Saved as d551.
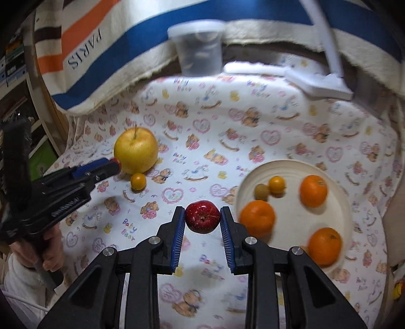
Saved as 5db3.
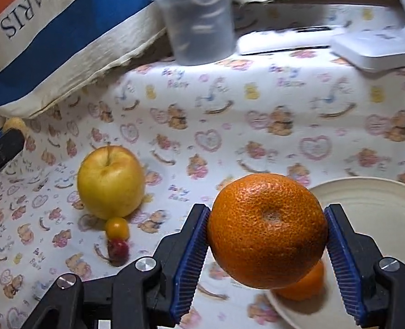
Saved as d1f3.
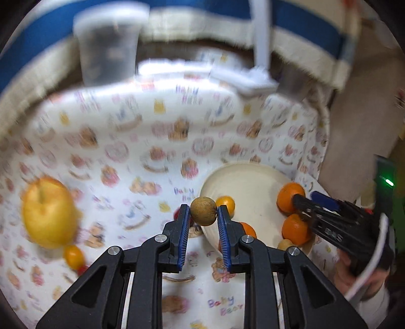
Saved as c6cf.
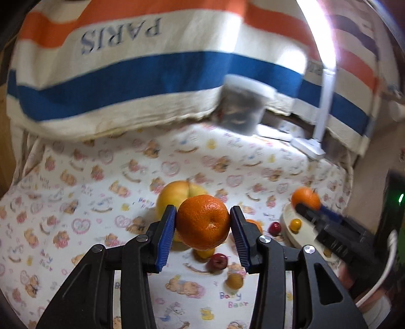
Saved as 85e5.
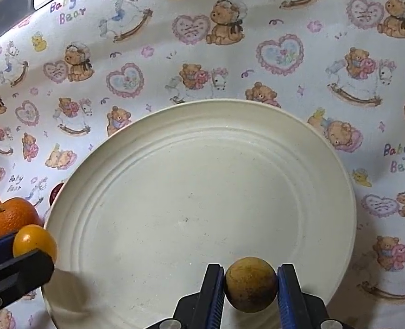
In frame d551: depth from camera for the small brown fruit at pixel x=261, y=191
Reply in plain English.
21.0 centimetres.

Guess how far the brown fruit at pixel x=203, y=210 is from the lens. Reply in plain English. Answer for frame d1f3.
It's 11.7 centimetres away.

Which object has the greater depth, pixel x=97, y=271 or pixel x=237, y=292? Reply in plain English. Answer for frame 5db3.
The more distant is pixel x=97, y=271.

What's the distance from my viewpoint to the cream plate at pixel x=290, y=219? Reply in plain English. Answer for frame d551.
The cream plate at pixel x=290, y=219 sits about 18.8 centimetres away.

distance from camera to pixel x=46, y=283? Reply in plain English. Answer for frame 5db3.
About 27.2 centimetres.

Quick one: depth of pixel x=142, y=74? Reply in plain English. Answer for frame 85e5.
I'd estimate 23.3 centimetres.

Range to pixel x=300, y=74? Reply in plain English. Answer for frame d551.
Looks like 18.2 centimetres.

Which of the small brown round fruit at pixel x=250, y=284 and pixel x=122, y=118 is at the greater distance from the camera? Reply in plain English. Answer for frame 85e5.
Looks like pixel x=122, y=118.

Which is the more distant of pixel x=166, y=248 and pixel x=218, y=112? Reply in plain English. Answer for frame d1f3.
My answer is pixel x=218, y=112.

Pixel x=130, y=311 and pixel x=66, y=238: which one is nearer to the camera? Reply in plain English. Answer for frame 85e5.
Should be pixel x=130, y=311.

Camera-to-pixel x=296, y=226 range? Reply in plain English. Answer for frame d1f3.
I'd say 17.3 centimetres.

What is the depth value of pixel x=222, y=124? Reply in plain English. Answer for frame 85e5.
I'd estimate 21.5 centimetres.

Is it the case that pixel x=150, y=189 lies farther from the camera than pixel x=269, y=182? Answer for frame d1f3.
no

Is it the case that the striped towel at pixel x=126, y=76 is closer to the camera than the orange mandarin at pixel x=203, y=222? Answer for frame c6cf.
no

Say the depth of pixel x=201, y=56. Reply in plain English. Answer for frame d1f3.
24.5 centimetres or so.

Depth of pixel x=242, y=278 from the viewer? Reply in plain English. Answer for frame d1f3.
About 15.1 centimetres.

